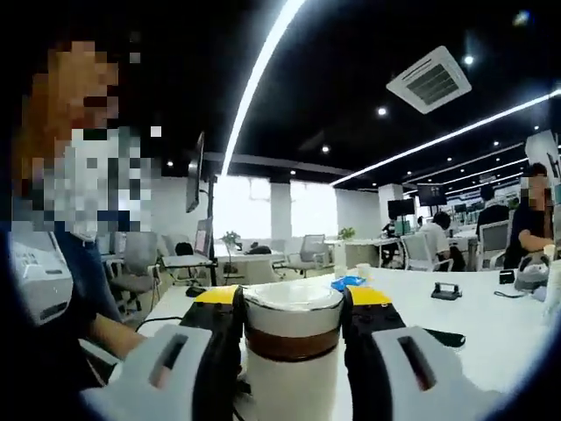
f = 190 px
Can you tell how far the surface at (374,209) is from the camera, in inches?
232.1
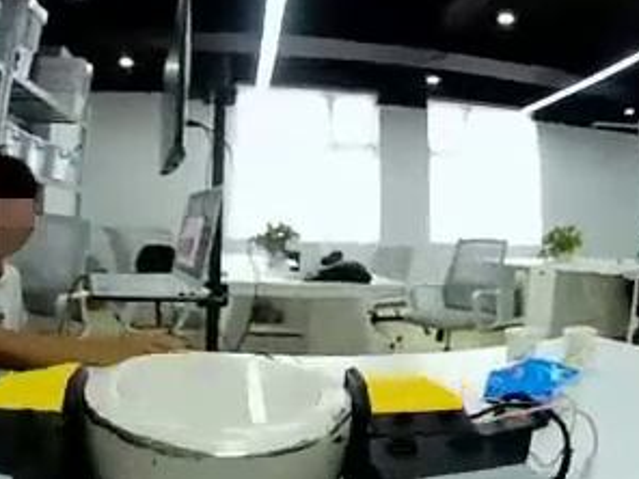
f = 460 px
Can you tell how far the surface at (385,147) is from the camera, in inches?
193.5
